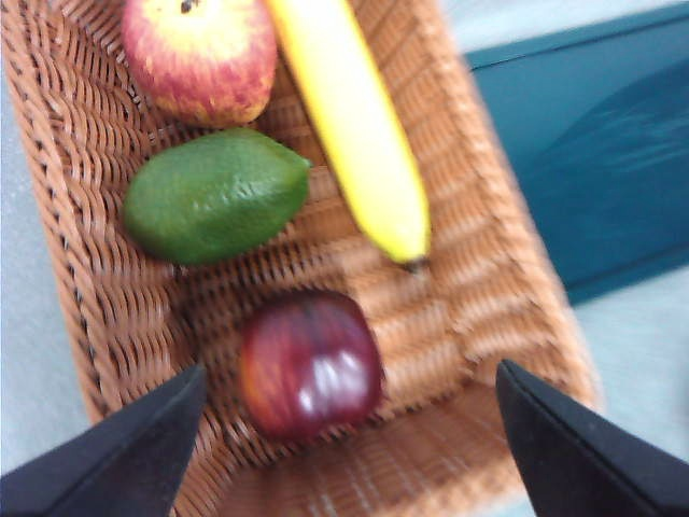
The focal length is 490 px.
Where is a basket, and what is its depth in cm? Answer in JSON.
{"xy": [144, 317], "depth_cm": 21.6}
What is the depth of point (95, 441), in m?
0.086
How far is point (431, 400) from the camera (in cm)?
25.1
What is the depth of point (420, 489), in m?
0.195
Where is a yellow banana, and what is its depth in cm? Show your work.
Pixel: (331, 64)
Opposite edges: (321, 139), (394, 108)
Apparent size = √((394 - 321)² + (139 - 108)²) = 79 px
True size ≈ 3.9 cm
Depth = focal length × true size / apparent size = 490 × 3.9 / 79 = 24.2 cm
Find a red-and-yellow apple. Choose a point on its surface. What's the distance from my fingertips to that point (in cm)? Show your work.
Where the fingertips would meet: pixel (356, 376), depth ≈ 12.3 cm
Red-and-yellow apple: pixel (201, 56), depth ≈ 20.6 cm
Forward = object depth - fingertip depth = 20.6 - 12.3 = 8.3 cm
Right of the fingertips ≈ -6.4 cm
Down from the fingertips ≈ -11.5 cm
Distance = √(forward² + right² + down²) = √(8.3² + (-6.4)² + (-11.5)²) = 15.6 cm
